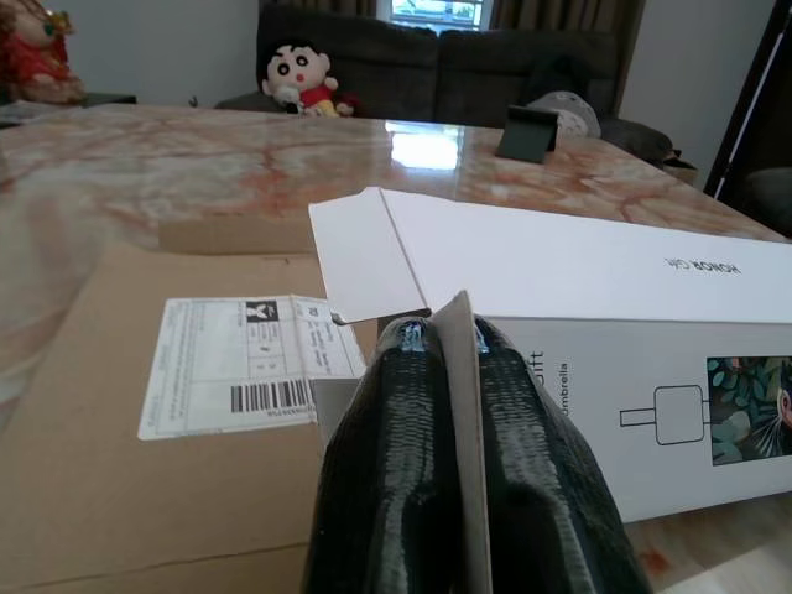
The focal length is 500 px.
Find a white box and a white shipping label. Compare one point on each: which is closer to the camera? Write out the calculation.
White box: pixel (647, 327), depth ≈ 15.0 cm
White shipping label: pixel (235, 364), depth ≈ 22.5 cm
Depths: 15.0 < 22.5
Answer: white box
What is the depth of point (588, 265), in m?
0.168
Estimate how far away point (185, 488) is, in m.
0.165
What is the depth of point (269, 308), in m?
0.271
